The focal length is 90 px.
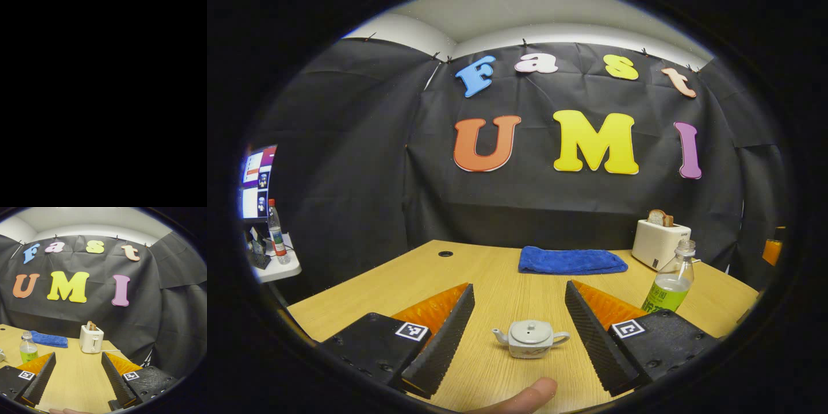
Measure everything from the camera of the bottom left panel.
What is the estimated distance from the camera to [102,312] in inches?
29.86

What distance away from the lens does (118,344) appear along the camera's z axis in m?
0.766

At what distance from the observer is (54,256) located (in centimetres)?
74.3

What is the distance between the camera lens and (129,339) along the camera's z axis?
754 mm

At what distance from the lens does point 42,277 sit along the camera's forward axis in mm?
714

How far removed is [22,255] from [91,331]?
4.658 feet

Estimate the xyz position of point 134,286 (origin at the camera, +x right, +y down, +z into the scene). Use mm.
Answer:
(292, -242, 785)

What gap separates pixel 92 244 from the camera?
2.738 feet

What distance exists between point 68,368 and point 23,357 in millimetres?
220

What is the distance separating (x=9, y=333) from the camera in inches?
17.14

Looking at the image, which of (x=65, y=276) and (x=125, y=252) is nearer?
(x=65, y=276)

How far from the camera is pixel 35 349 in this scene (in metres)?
0.201

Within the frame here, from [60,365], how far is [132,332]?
626 mm

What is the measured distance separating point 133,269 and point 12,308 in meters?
1.349

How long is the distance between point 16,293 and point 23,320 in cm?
37.1

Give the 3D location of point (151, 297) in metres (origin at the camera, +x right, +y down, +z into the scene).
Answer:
(0.464, -0.140, 0.778)

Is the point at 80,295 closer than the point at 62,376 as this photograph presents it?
No

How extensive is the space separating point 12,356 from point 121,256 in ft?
4.238

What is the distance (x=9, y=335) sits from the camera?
400 millimetres

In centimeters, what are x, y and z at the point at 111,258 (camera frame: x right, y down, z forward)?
(11.5, -60.1, 82.2)
